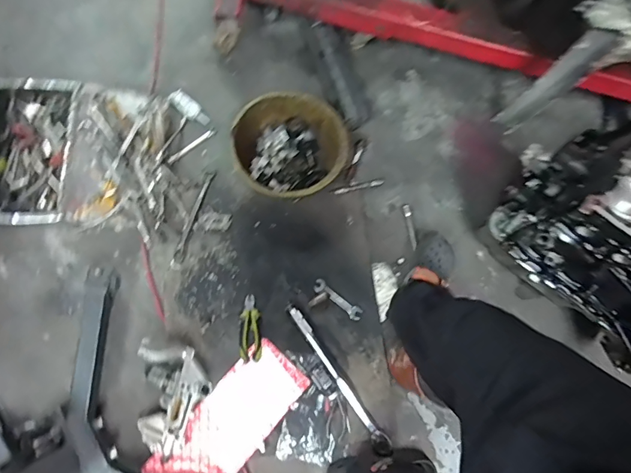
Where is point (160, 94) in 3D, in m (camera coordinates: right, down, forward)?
(-0.491, -0.449, 1.311)

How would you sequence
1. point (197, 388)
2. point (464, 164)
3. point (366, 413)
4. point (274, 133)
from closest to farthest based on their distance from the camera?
point (197, 388)
point (366, 413)
point (274, 133)
point (464, 164)

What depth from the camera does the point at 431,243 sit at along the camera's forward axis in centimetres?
120.1

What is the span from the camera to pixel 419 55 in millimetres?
1402

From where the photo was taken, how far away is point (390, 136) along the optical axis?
1365 mm

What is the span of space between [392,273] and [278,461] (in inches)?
23.50

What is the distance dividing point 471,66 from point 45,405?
161.3 cm

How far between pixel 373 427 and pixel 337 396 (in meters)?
0.119

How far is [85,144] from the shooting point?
1136 millimetres

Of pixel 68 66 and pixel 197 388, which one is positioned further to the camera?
pixel 68 66

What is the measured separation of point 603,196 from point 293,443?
913mm

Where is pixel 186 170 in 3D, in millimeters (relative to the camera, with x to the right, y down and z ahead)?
(-383, -195, 1234)

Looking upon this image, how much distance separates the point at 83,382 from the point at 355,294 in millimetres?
747

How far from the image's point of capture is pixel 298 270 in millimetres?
1217

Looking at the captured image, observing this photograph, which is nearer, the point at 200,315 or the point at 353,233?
the point at 200,315

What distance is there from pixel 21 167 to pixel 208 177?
0.531 m

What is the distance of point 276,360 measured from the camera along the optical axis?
3.790 ft

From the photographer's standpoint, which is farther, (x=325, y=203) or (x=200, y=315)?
(x=325, y=203)

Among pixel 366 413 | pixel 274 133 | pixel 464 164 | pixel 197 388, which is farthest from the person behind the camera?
pixel 464 164

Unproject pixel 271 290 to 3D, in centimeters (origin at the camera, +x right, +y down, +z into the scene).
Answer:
(-12.6, 15.2, 118.5)

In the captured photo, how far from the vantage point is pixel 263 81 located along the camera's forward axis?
136.9 cm

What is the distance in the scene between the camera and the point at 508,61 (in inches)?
51.04

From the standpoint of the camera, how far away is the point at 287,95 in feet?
3.913
